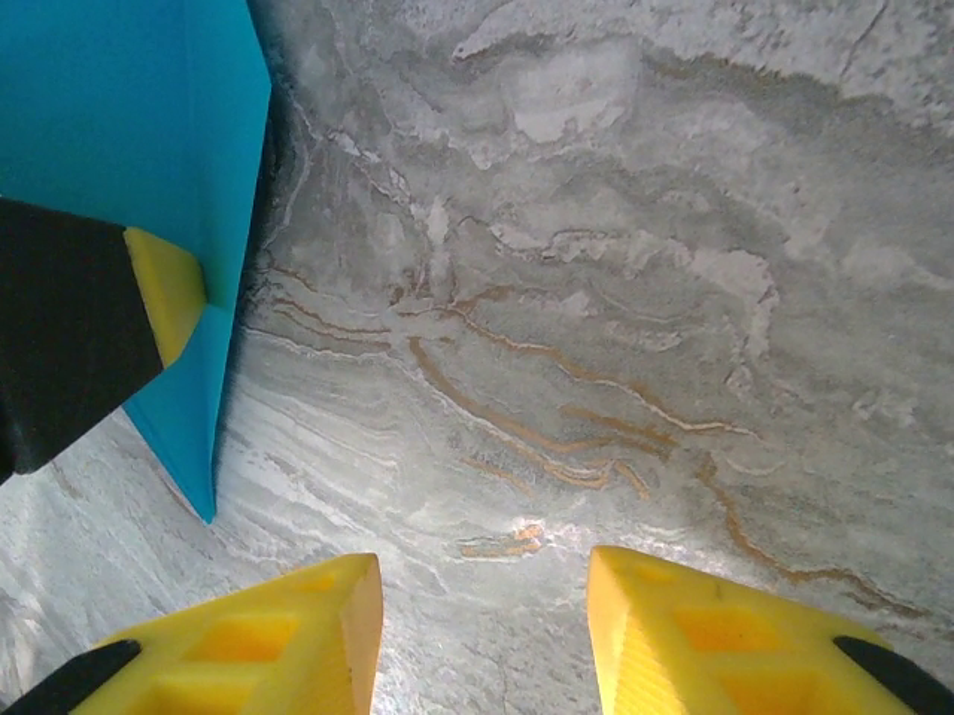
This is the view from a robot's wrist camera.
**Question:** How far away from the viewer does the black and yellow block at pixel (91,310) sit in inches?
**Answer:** 5.1

